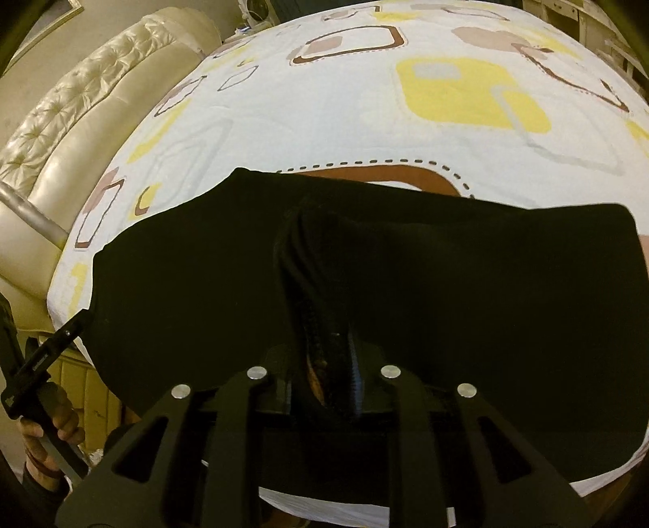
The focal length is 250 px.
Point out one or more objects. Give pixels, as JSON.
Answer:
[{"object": "cream tufted leather headboard", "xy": [102, 102]}]

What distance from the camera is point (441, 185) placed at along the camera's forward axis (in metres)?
0.175

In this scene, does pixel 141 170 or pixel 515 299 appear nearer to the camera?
pixel 515 299

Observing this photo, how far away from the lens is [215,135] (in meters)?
0.342

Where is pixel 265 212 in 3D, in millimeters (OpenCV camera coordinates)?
(-48, -40, 192)

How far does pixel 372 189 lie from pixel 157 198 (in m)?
0.344

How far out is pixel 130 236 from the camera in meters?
0.259

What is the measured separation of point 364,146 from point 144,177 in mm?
467

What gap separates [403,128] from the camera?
21.4 cm

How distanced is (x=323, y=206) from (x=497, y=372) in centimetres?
15.1

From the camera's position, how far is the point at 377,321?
0.125 metres

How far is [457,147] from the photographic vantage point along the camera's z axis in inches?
7.33

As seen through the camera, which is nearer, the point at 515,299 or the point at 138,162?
the point at 515,299

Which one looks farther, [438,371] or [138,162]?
[138,162]

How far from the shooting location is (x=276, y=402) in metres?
0.067

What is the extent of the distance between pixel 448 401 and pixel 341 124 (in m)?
0.268

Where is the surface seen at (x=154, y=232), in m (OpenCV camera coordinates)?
(-0.200, -0.037, 0.239)

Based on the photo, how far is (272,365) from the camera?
0.278 feet
